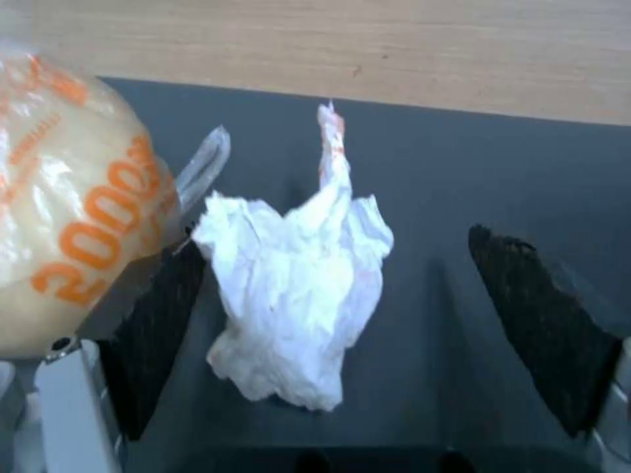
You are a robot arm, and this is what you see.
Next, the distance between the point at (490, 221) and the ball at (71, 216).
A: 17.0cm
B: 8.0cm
A
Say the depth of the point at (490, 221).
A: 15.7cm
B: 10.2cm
A
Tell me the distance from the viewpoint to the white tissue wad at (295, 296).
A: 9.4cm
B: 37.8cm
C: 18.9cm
A
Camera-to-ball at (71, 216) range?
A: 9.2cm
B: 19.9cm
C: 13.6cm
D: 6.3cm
A
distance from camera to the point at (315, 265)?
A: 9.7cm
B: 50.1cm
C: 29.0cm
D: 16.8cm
A
